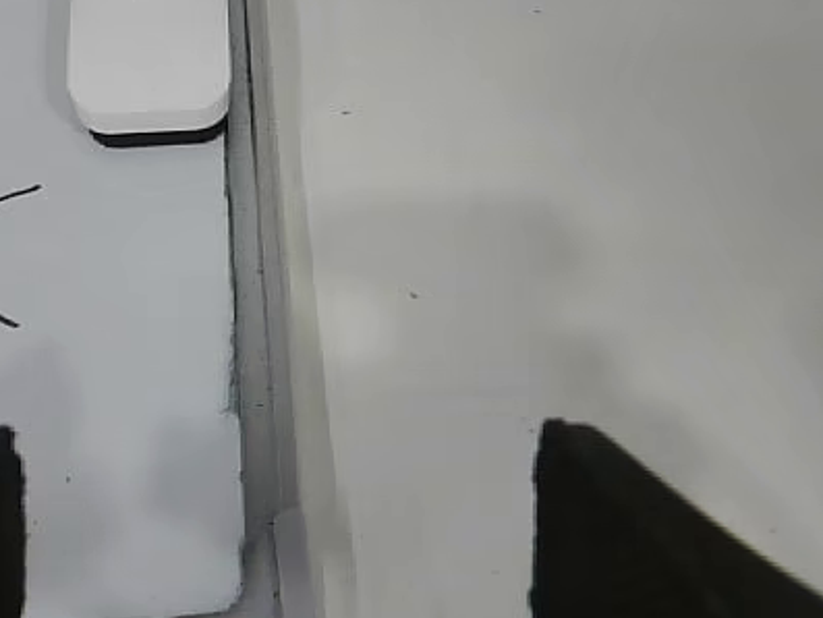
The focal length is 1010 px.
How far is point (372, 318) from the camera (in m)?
0.36
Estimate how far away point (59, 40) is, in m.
0.43
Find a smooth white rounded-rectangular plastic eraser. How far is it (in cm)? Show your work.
Pixel: (148, 17)
Endpoints: (71, 20), (226, 20)
Size in the image = 226 - 71 = 155 px
True size: about 6.1 cm
Depth = focal length * true size / size in the image = 1010 * 6.1 / 155 = 39.7 cm
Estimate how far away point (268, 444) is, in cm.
32.1
